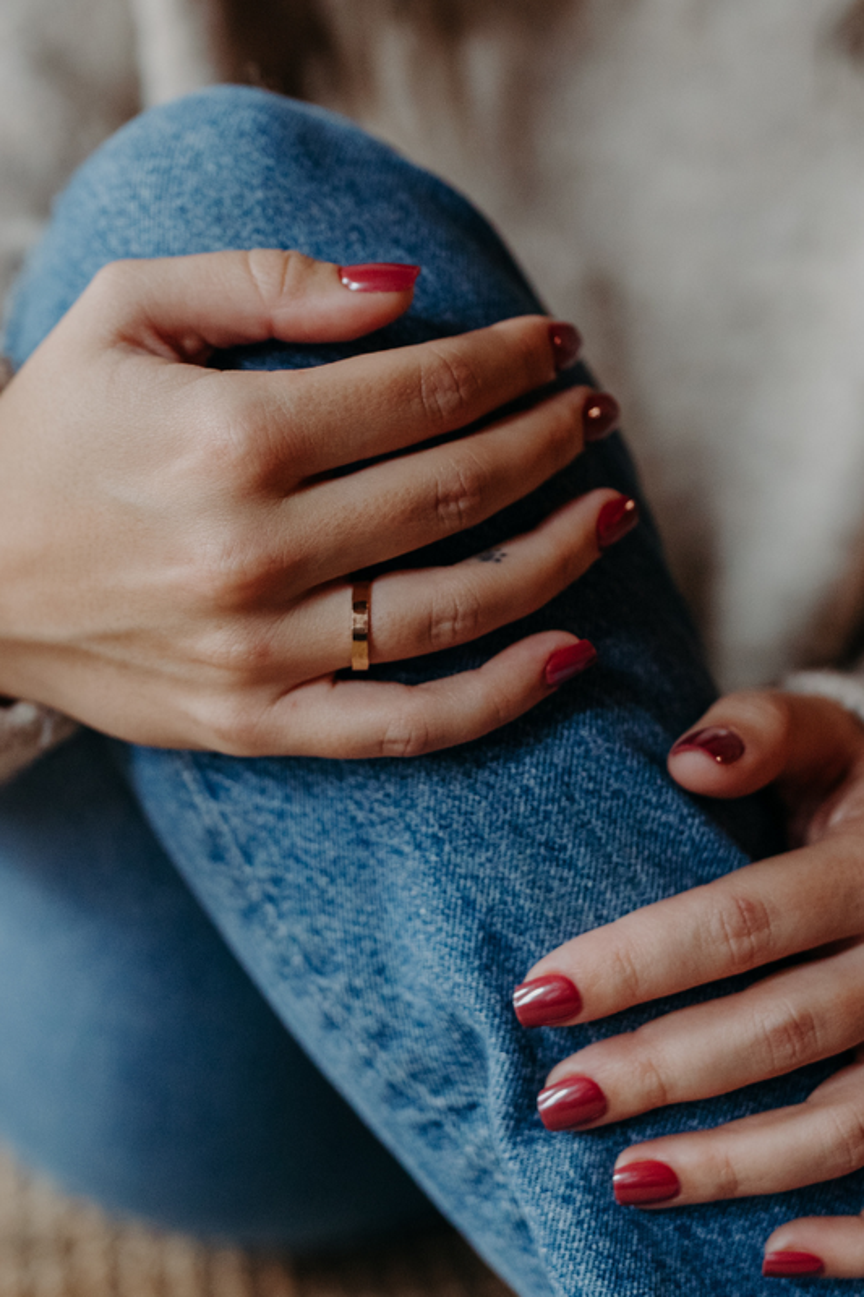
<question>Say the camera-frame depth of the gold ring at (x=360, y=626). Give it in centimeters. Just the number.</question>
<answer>28.0</answer>
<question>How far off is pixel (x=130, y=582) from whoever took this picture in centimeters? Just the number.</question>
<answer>28.6</answer>
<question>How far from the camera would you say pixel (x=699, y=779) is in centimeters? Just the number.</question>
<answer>30.7</answer>
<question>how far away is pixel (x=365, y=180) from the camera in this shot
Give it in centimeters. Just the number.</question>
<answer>32.2</answer>
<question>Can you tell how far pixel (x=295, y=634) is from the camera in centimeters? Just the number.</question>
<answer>28.0</answer>
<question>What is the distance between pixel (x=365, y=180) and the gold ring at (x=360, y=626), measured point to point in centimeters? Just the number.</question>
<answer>11.8</answer>
